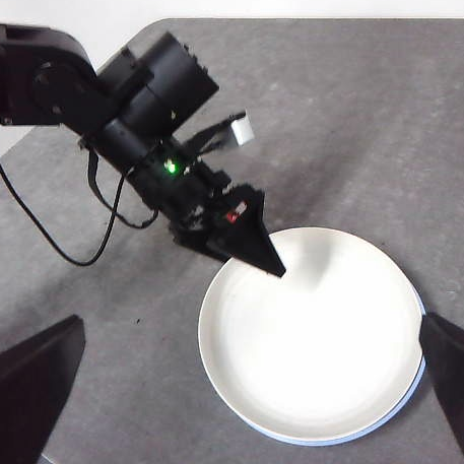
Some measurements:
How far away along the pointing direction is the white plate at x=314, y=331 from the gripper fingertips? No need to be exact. 263 millimetres.
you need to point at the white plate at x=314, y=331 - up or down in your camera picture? Down.
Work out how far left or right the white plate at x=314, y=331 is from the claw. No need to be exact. 59 millimetres right.
